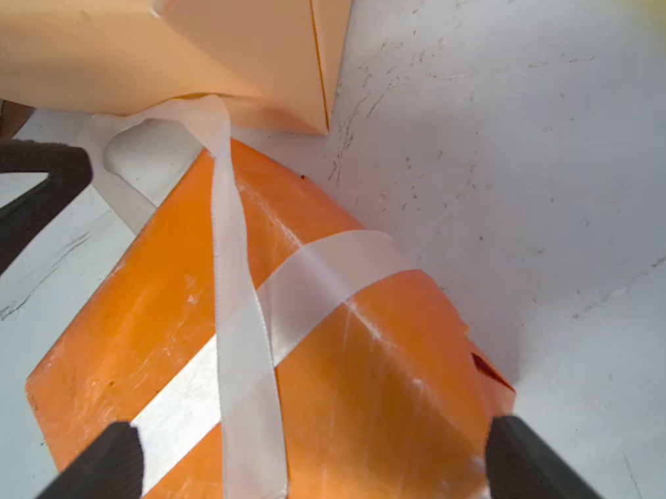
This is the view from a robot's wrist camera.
Should the robot shift its gripper right or left to close the space between the gripper and the orange box at 392,393? -> right
Would the fingertips overshoot the orange box at 392,393 if the gripper advanced 0.9 centimeters? Return a boolean. -> false
